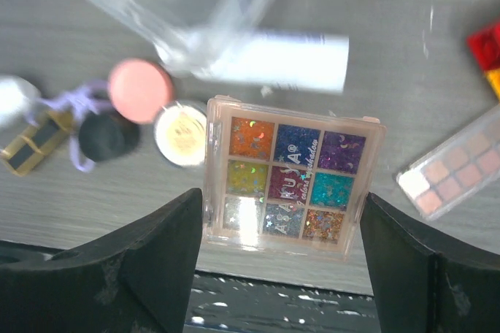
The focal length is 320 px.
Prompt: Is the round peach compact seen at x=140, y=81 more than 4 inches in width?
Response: no

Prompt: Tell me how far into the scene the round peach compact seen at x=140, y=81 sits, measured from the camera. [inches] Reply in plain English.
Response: In this image, the depth of the round peach compact seen at x=140, y=81 is roughly 11.0 inches.

